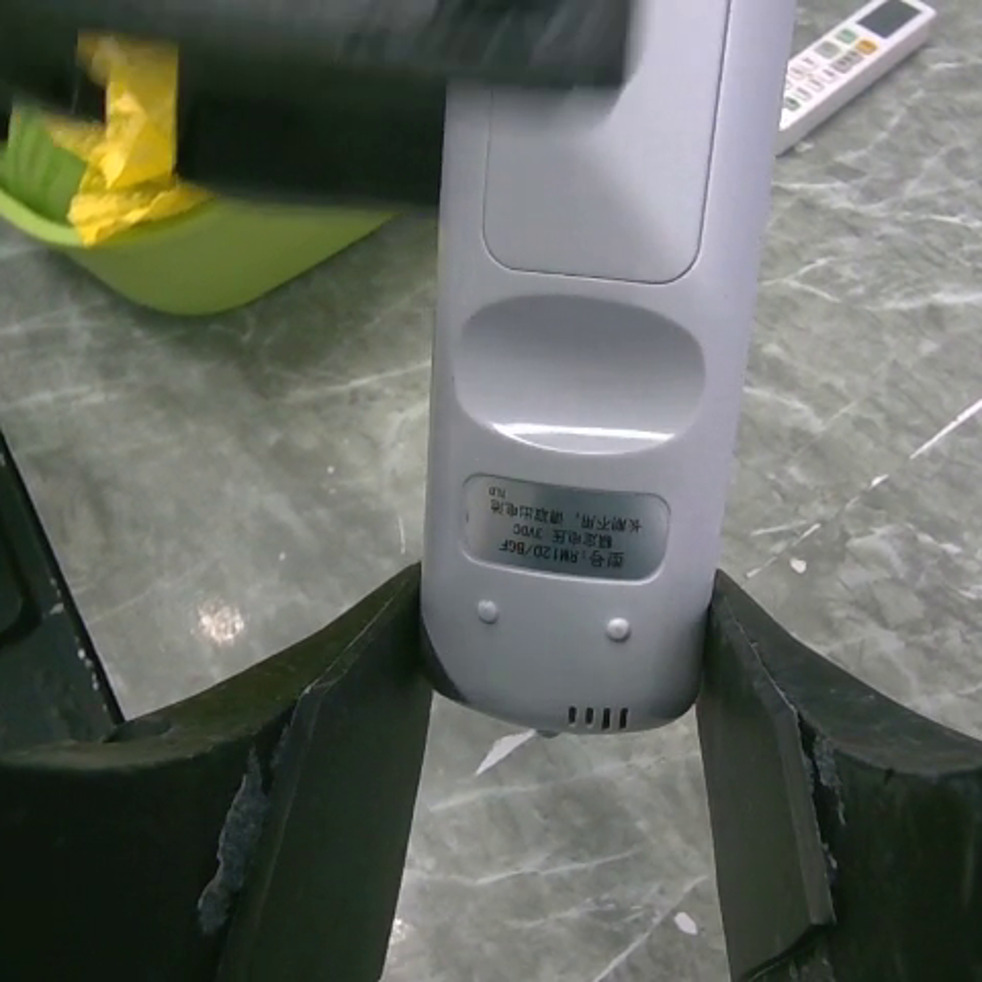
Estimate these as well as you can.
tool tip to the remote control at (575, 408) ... 5 centimeters.
